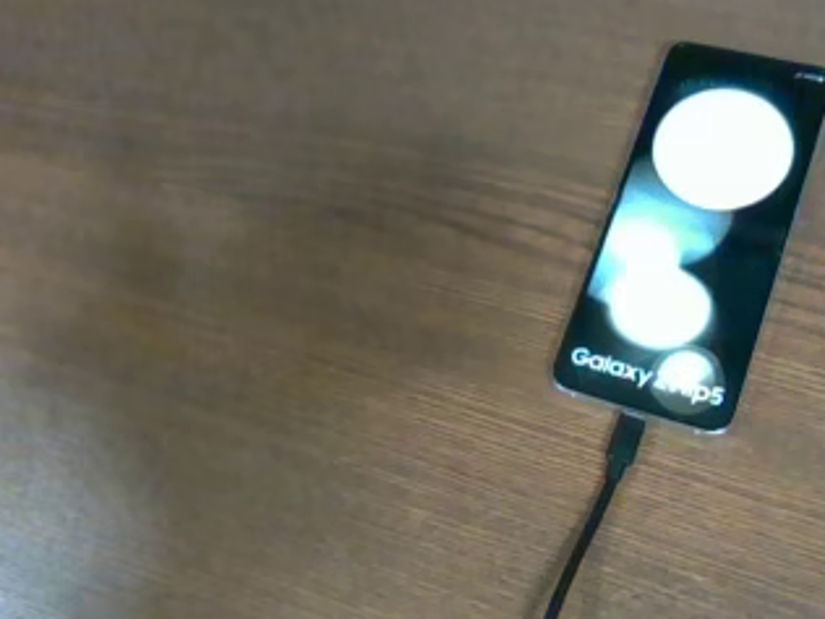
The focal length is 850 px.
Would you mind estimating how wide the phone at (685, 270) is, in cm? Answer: That'd be about 7.0 cm.
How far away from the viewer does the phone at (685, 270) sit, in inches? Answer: The phone at (685, 270) sits about 13.3 in away.
